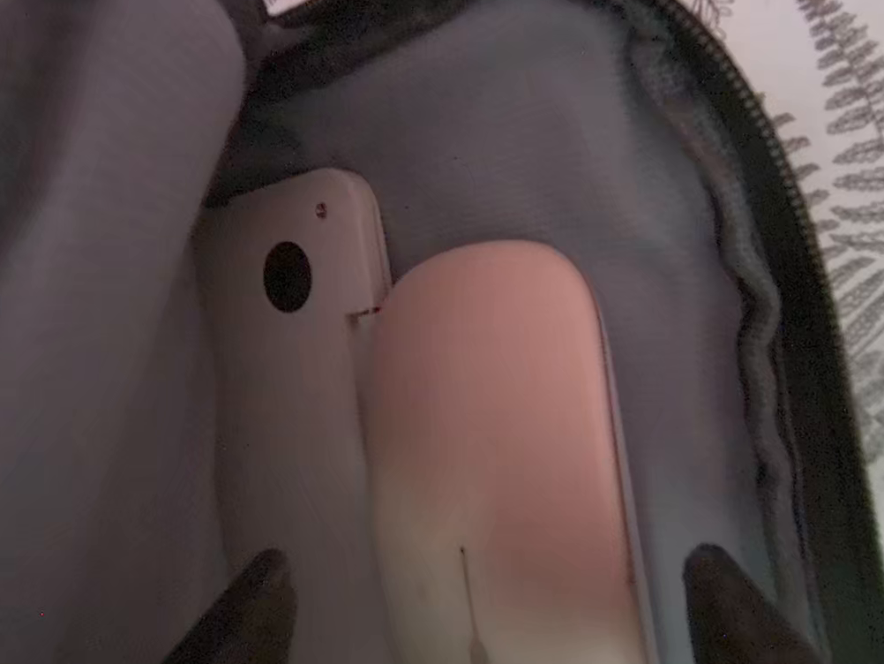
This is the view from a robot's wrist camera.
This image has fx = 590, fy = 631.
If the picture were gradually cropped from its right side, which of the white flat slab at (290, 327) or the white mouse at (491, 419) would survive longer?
The white flat slab
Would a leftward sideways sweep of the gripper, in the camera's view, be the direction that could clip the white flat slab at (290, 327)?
Yes
